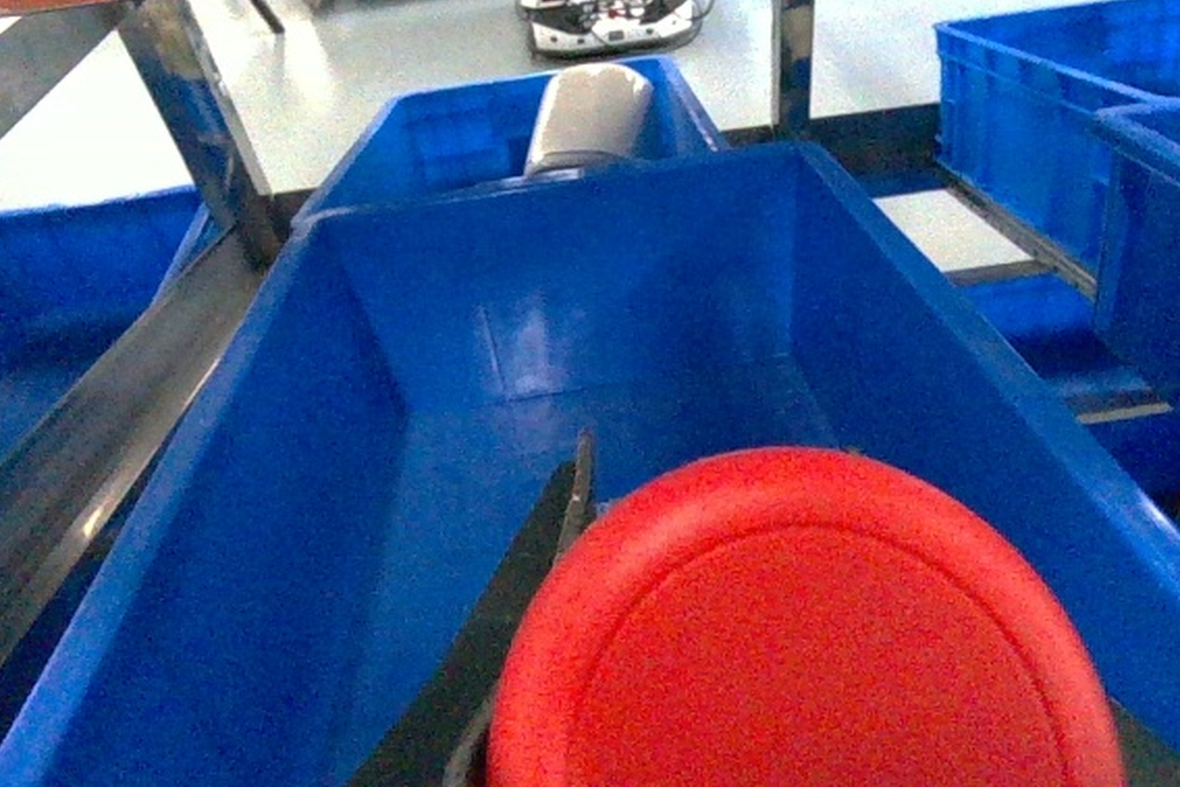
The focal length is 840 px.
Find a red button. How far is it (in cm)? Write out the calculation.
Location: (805, 619)
Edges: (524, 616), (1066, 616)
Size in the image = 1066 - 524 = 542 px
Physical size ≈ 4.1 cm
Depth = focal length · physical size / size in the image = 840 · 4.1 / 542 = 6.4 cm
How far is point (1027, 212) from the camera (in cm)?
84.1
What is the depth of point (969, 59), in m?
0.910
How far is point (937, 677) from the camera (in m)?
0.063
